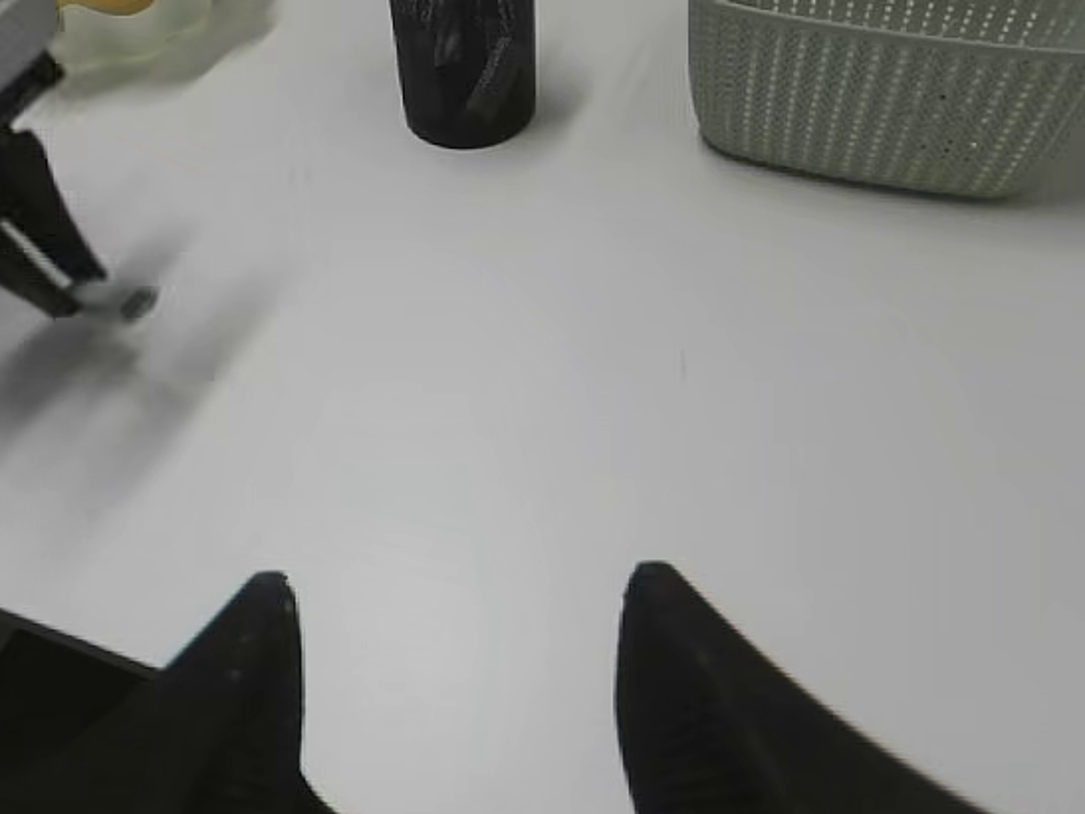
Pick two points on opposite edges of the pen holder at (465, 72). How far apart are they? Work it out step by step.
Real size ≈ 7.1 cm
Edges: (399, 75), (534, 75)
Size in pixels = 534 − 399 = 135 px
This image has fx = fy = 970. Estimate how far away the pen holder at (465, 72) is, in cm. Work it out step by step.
Distance = focal length × real size ÷ size in pixels = 970 × 7.1 ÷ 135 = 51.0 cm
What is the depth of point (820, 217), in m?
0.472
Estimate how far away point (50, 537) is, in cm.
40.0
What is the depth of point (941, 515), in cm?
37.0
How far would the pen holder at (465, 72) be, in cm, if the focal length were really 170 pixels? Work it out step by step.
Distance = focal length × real size ÷ size in pixels = 170 × 7.1 ÷ 135 = 8.9 cm
